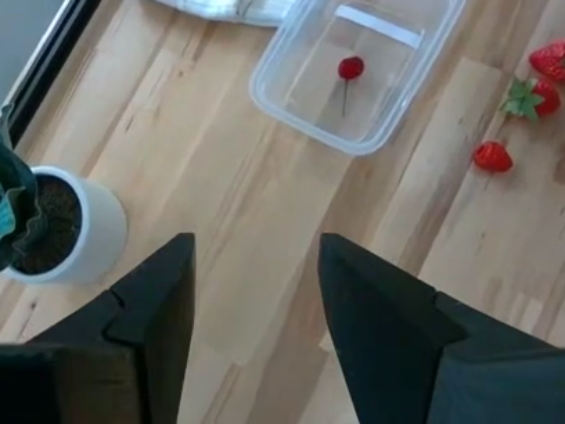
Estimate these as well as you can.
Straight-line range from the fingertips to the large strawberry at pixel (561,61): 37 cm.
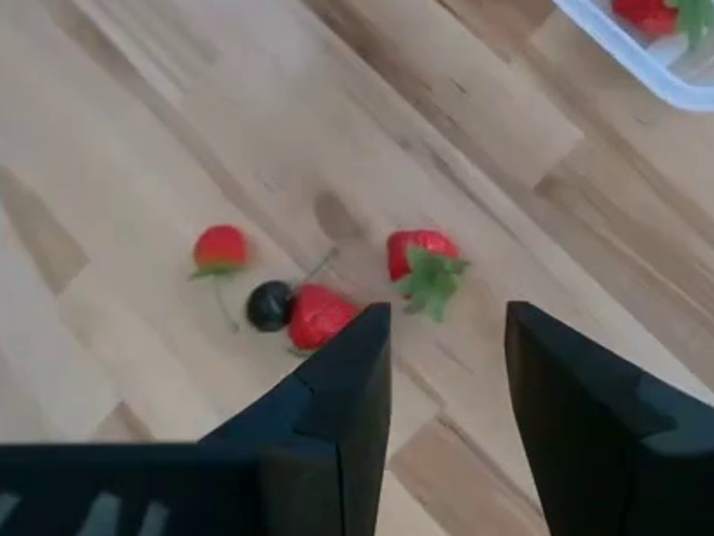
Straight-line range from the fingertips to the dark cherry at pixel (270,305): 17 cm.
